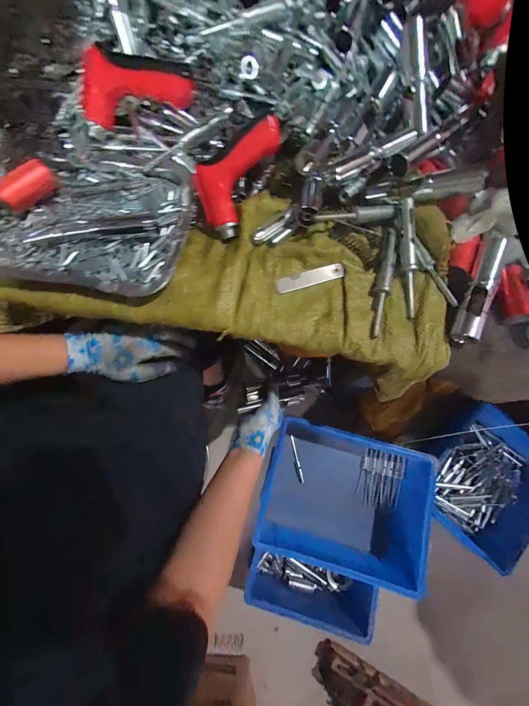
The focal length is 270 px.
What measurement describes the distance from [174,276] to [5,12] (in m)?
0.368

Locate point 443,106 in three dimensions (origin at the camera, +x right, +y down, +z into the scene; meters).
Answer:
(0.228, -0.315, 0.347)

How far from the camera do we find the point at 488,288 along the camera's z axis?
29.9 cm

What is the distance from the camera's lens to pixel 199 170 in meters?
0.312

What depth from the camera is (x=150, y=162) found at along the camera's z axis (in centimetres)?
33.9

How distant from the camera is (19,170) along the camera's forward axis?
1.036 ft

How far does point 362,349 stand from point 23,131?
1.645 feet

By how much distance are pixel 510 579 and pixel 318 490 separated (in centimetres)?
77.1

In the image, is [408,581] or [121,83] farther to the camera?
[408,581]

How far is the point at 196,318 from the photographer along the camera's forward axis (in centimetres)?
32.1

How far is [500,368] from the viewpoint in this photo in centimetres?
31.2

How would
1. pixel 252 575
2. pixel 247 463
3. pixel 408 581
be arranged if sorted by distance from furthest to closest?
pixel 252 575
pixel 408 581
pixel 247 463

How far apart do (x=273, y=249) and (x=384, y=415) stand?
673 mm

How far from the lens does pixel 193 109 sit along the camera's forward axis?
35.3 centimetres

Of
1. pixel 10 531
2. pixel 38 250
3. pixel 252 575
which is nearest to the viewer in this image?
pixel 10 531

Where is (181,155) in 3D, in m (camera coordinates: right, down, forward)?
(-0.104, -0.246, 0.338)

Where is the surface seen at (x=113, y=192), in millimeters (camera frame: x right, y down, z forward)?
(-187, -199, 336)

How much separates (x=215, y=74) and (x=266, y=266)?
0.237m

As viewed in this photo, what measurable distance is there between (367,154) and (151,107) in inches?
10.86

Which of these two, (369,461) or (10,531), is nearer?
(10,531)

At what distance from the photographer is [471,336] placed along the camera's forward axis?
294mm

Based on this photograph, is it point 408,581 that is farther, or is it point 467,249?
point 408,581

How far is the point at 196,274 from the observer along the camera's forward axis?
32.7 cm
